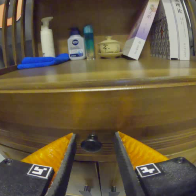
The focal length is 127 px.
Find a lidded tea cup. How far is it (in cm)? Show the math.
Location: (110, 46)
Edge pixels: (98, 48), (120, 46)
Apparent size = sqrt((120 - 98)^2 + (48 - 46)^2) = 22 px
Actual size ≈ 7.1 cm
Distance from the camera = focal length * actual size / apparent size = 127 * 7.1 / 22 = 41.0 cm
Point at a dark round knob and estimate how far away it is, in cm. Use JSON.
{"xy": [91, 143], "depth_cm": 13.0}
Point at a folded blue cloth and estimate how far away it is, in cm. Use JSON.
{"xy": [42, 61], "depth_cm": 34.9}
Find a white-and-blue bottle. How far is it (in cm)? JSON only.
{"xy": [76, 45], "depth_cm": 43.2}
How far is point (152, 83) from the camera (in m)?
0.13
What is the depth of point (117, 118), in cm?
14.0
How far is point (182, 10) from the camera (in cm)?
23.1
